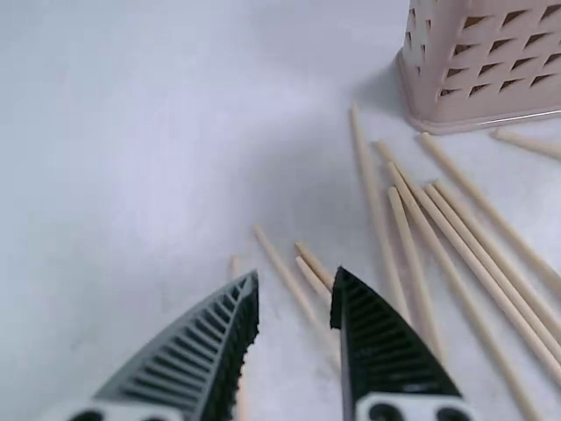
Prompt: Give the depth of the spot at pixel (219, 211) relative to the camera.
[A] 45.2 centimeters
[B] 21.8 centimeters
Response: B

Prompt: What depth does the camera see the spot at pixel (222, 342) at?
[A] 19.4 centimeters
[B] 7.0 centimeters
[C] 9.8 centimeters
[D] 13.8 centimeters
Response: C

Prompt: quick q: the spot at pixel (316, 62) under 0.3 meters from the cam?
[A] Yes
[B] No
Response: A

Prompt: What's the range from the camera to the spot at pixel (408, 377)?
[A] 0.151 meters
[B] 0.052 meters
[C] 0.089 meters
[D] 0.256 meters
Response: C

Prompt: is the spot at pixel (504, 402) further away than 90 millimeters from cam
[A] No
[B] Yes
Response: B

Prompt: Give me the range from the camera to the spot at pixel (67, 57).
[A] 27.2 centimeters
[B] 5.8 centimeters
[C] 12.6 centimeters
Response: A

